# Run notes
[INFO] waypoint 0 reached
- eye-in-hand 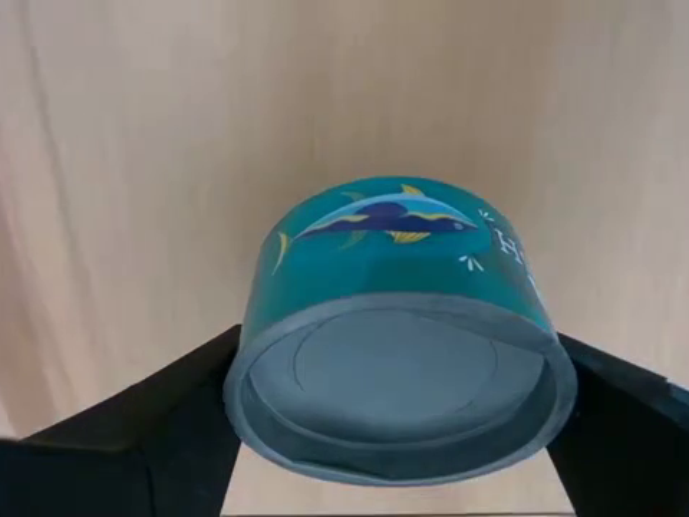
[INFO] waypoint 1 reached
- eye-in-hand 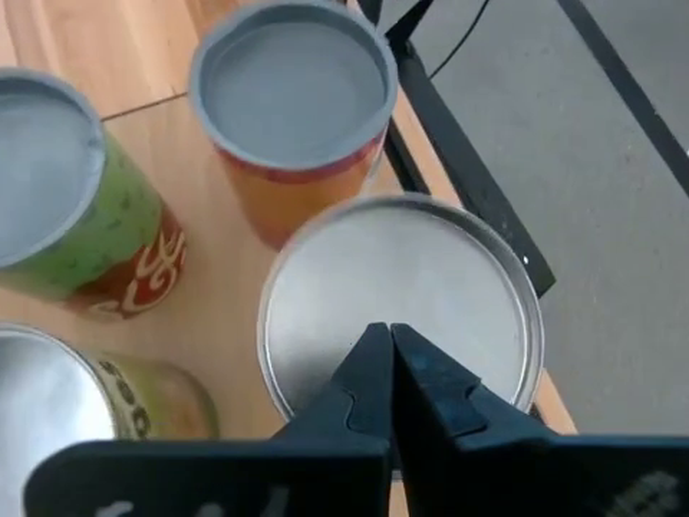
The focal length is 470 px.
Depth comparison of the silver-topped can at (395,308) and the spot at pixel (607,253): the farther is the spot at pixel (607,253).
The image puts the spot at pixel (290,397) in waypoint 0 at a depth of 9.6 cm.
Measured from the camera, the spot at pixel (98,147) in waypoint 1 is 13.8 cm away.
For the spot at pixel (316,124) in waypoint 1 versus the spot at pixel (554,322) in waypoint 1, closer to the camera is the spot at pixel (316,124) in waypoint 1.
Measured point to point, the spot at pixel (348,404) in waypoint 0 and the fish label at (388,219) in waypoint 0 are 4.1 cm apart.
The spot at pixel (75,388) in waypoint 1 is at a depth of 10.9 cm.
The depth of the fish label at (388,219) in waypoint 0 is 8.5 cm.
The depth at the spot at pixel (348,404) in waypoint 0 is 9.9 cm.
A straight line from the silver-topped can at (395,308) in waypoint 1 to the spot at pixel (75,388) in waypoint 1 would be 7.9 cm long.
